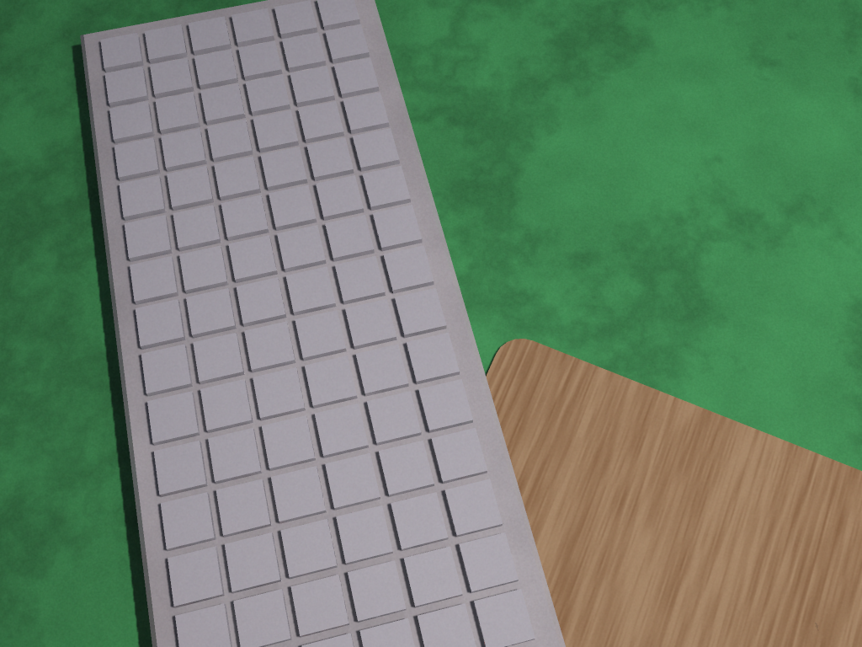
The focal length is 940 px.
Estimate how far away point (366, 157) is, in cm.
38.0
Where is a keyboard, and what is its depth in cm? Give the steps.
Position in the image: (298, 345)
Edges: (119, 358), (467, 317)
Span in the image = √((467 − 119)² + (358 − 317)²) = 350 px
Actual span ≈ 13.0 cm
Distance from the camera = focal length × actual span / span in the image = 940 × 13.0 / 350 = 34.9 cm
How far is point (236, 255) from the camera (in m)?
0.361
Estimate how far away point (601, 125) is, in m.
0.410
